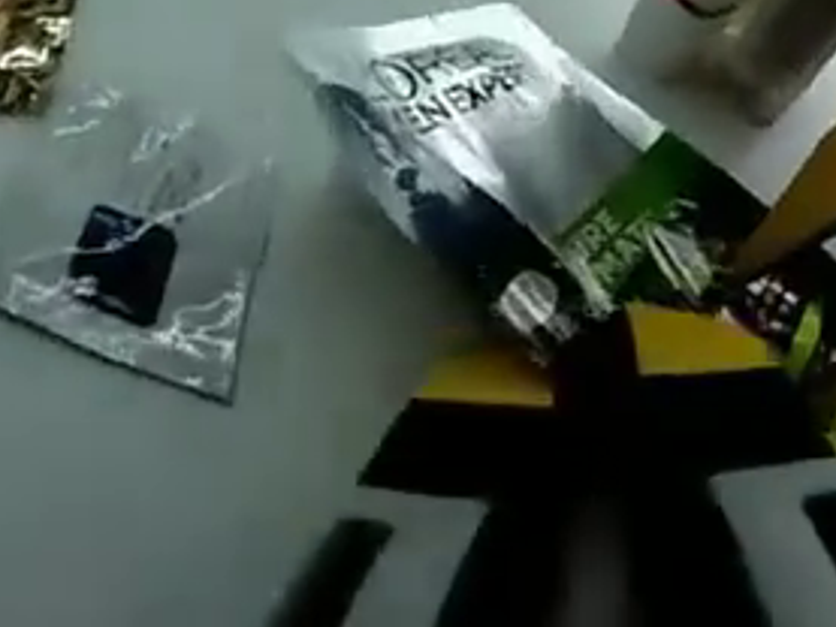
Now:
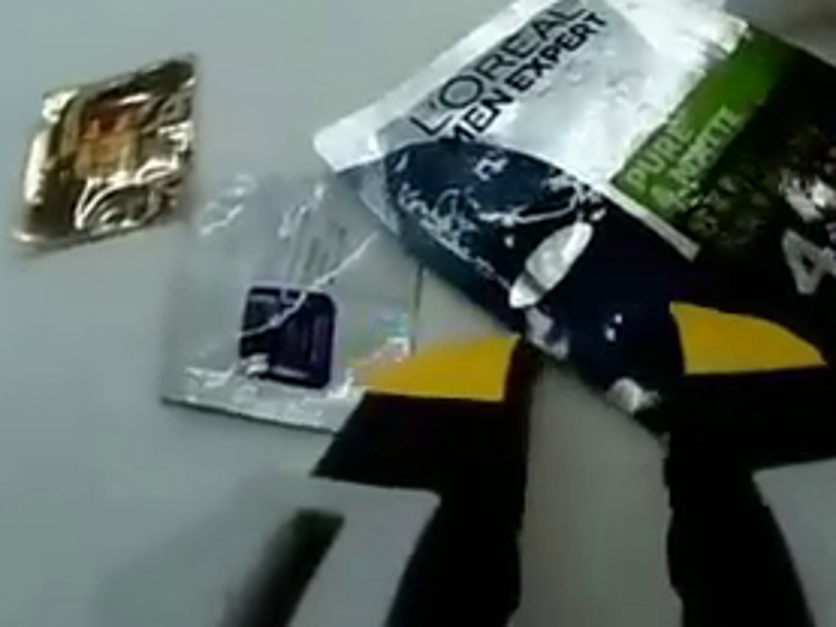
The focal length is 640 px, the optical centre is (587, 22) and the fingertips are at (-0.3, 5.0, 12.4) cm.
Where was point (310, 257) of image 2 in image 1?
[160, 188]
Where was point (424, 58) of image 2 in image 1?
[322, 26]
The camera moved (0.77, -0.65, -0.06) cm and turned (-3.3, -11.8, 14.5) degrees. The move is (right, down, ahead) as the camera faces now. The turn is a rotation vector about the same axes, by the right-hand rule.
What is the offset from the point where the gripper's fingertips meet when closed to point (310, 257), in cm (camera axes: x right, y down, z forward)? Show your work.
Same point in image 1: (160, 188)
Lens distortion: too large to triangulate
Depth by eye ~ 13.4 cm
Right of the camera ~ -6.6 cm
Down from the camera ~ 5.6 cm
Offset = (right, down, depth) - fingertips = (-6.6, 5.6, 13.4) - (-0.3, 5.0, 12.4) = (-6.3, 0.6, 1.0) cm
Would closing now pinch that exact spot? no
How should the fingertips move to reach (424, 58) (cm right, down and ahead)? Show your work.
Same point in image 1: (322, 26)
Lens distortion: too large to triangulate
Depth by eye ~ 18.3 cm
Right of the camera ~ -4.8 cm
Down from the camera ~ 1.1 cm
Offset = (right, down, depth) - fingertips = (-4.8, 1.1, 18.3) - (-0.3, 5.0, 12.4) = (-4.5, -3.9, 5.9) cm
Would closing now pinch that exact spot? no
